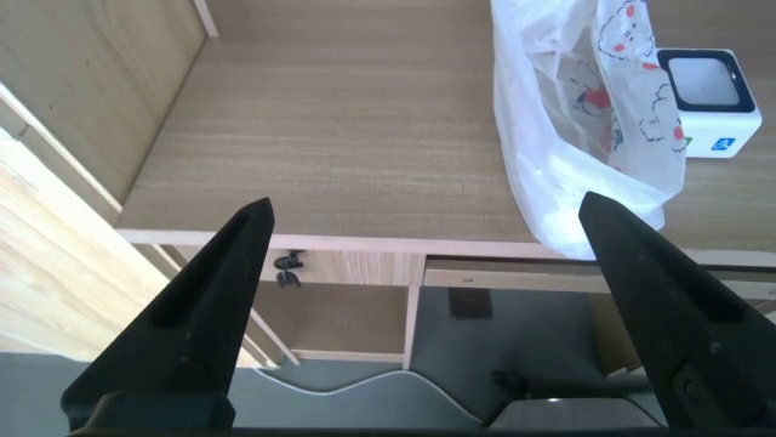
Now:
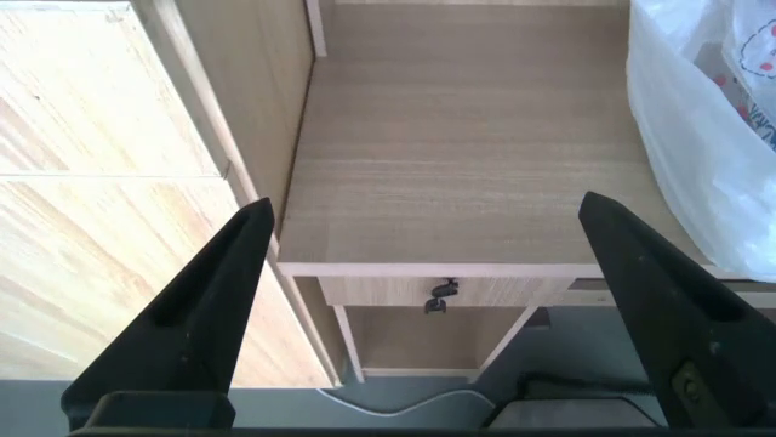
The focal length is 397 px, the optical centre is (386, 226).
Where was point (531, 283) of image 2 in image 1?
[383, 258]
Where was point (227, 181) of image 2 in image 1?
[22, 143]
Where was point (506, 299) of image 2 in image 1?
[369, 275]
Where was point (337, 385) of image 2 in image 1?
[271, 365]
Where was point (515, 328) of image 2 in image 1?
[412, 309]
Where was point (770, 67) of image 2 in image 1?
[622, 48]
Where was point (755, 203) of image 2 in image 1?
[548, 177]
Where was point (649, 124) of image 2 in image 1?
[496, 103]
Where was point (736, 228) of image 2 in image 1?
[540, 204]
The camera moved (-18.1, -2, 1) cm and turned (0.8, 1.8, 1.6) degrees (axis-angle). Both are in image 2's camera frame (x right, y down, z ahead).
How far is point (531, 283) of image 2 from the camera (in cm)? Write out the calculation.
In image 1: (383, 258)
Lens distortion: small
Without the rotation = (383, 258) rotated by (-0.8, -1.8, -1.6) degrees = (371, 264)
Shift in x = 371 - 531 = -160 px
Pixels from centre = 371 - 386 = -15 px
Depth = (focal length * move right - pixels from centre * move ahead) / shift = (397 * (-18.1) - (-15) * 1) / (-160) = (-7185.7 - (-15)) / (-160) = -7170.7 / (-160) = 44.8 cm
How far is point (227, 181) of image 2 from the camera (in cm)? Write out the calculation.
In image 1: (22, 143)
Lens distortion: small
Without the rotation = (22, 143) rotated by (-0.8, -1.8, -1.6) degrees = (-3, 157)
Shift in x = -3 - 227 = -230 px
Pixels from centre = -3 - 386 = -389 px
Depth = (focal length * move right - pixels from centre * move ahead) / shift = (397 * (-18.1) - (-389) * 1) / (-230) = (-7185.7 - (-389)) / (-230) = -6796.7 / (-230) = 29.6 cm
